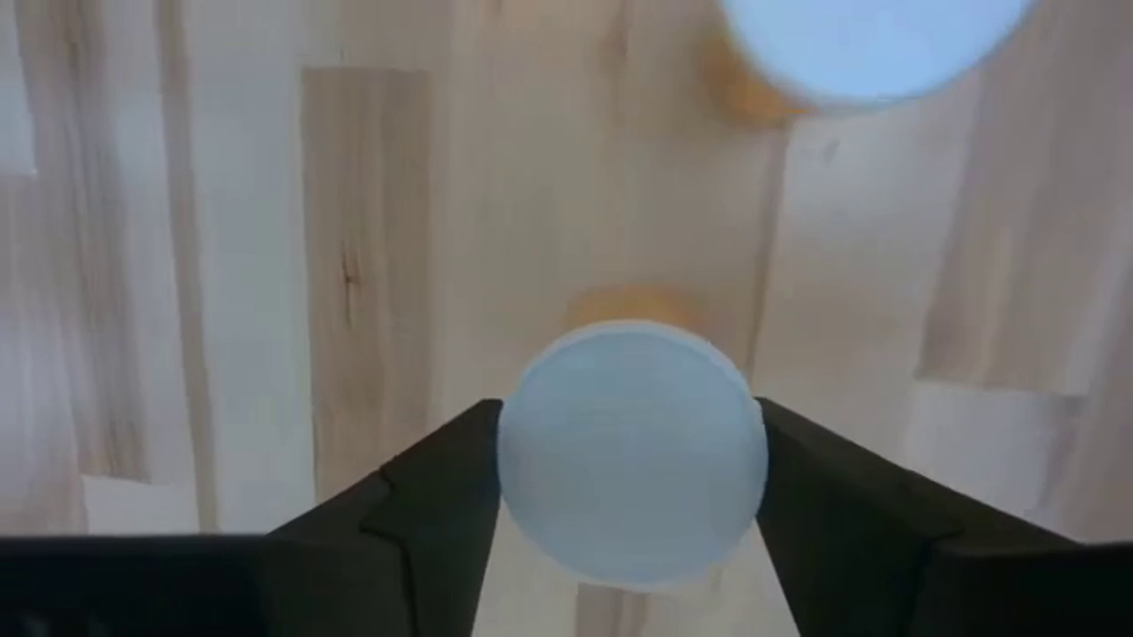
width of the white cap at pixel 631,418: 4 centimeters
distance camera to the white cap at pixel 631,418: 9 centimeters
